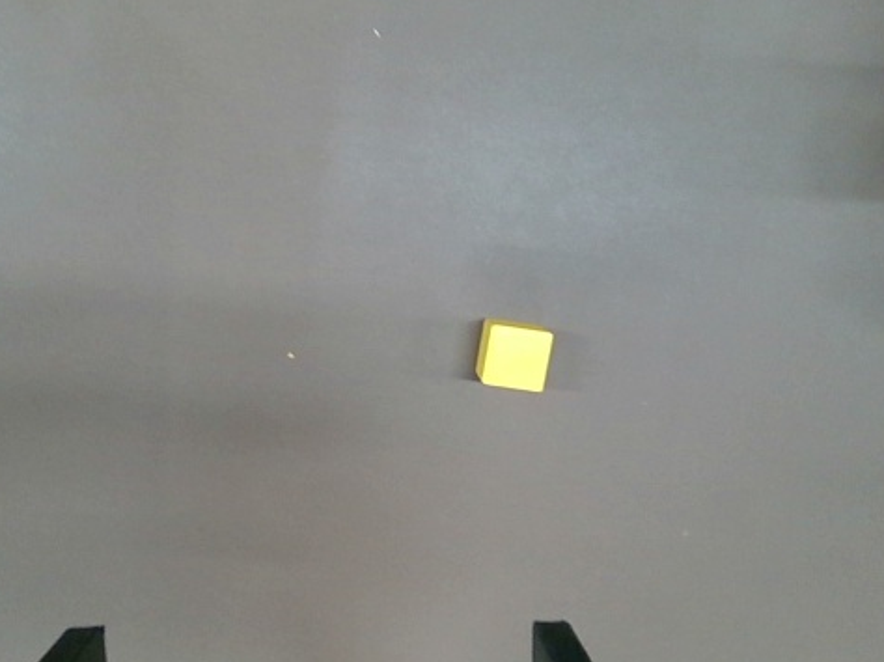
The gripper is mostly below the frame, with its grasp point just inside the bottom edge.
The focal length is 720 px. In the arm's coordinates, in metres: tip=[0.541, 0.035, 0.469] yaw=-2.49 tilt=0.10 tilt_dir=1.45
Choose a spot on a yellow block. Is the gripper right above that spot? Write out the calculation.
Yellow block: at (515, 351)
Where the gripper would land: (387, 342)
Error right in the image ≈ 0.104 m
Error up in the image ≈ -0.001 m
Image right, in the arm's axes = (cos(yaw), sin(yaw)) = (cos(-2.49), sin(-2.49)) = (-0.795, -0.606)
Image up, in the arm's axes = (-sin(yaw), cos(yaw)) = (0.606, -0.795)
Move = error right * image right + error up * image up = 0.104 * (-0.795, -0.606) + (-0.001) * (0.606, -0.795) = (-0.083, -0.062) m
Goal = tip + move = (0.541, 0.035) + (-0.083, -0.062) = (0.458, -0.027) m
Length of the move = sqrt((-0.083)^2 + (-0.062)^2) = 0.104 m
Lined up (within 0.02 m)? 0.104 >= 0.02, so no
